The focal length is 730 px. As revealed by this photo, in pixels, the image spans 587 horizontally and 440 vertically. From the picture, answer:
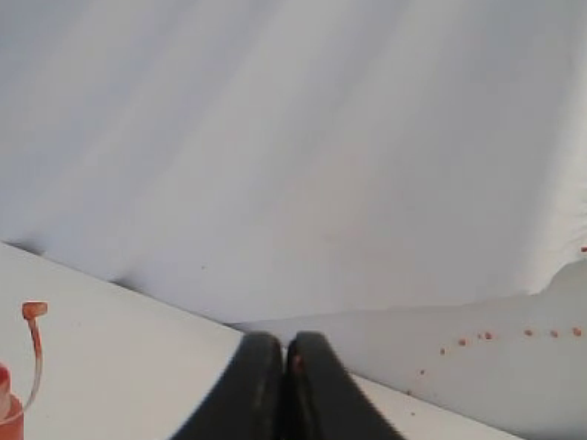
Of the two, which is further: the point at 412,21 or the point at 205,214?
the point at 205,214

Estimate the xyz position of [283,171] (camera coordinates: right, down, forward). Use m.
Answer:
(-0.011, -0.055, 0.823)

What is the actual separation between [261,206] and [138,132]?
19.8 centimetres

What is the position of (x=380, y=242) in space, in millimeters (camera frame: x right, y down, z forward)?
(93, 24, 785)

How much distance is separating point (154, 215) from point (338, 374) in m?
0.85

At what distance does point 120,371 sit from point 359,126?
0.36m

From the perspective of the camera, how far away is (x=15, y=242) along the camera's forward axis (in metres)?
1.08

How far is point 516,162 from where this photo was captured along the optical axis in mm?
688

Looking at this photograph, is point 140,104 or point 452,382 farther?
point 140,104

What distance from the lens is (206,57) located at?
0.85 m

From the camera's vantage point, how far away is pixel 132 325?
88.3 cm

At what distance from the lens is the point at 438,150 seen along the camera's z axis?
730 mm

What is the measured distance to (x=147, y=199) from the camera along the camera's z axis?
36.85 inches

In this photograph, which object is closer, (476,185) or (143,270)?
(476,185)

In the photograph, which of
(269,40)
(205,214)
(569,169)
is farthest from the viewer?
(205,214)

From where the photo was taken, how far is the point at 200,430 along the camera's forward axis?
3.30 inches

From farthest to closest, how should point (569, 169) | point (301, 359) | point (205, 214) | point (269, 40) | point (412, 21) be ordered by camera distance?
point (205, 214)
point (269, 40)
point (412, 21)
point (569, 169)
point (301, 359)

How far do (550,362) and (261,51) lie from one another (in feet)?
1.45

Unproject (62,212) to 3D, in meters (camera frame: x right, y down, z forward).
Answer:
(-0.324, -0.010, 1.019)

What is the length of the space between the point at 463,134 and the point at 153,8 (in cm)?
40.3

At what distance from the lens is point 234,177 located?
0.86 m

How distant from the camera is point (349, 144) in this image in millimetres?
778

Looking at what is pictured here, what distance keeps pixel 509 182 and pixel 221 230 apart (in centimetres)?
34.9
